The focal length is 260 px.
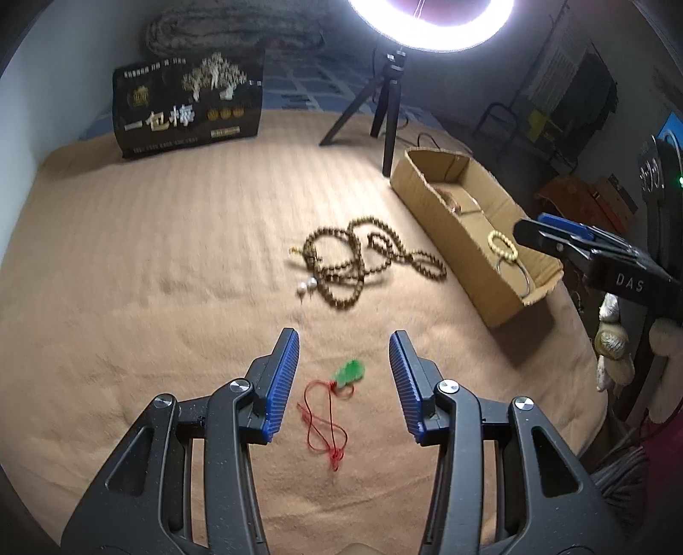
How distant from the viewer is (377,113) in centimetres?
41.5

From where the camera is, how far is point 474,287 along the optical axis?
0.914 ft

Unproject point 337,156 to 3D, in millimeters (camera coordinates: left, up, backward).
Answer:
(8, 182, -395)

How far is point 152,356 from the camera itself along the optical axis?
0.171 m

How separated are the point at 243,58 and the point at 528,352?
568mm

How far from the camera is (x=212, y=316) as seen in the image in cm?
20.8

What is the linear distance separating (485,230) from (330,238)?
261 mm

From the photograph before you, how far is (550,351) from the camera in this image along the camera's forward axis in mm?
281

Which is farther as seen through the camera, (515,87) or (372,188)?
(515,87)

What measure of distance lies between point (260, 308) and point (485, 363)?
24.3 cm

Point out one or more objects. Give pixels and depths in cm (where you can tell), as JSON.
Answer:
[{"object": "red cord", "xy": [323, 427]}, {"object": "green pendant", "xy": [351, 372], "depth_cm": 21.2}, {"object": "black tripod", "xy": [386, 106]}, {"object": "black printed bag", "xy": [190, 106], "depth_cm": 28.1}, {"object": "open cardboard box", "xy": [452, 222], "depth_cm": 27.6}, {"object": "metal ring", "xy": [514, 275]}]

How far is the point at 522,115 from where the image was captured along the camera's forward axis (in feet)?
4.559

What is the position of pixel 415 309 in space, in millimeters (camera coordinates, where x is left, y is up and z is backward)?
(-77, -41, -265)

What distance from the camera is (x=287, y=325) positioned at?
223 millimetres

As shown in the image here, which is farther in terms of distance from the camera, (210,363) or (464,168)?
(464,168)

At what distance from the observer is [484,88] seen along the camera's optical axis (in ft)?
4.781

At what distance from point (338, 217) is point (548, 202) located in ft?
5.591

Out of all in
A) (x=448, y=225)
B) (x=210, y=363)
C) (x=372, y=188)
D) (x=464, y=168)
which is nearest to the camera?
(x=210, y=363)
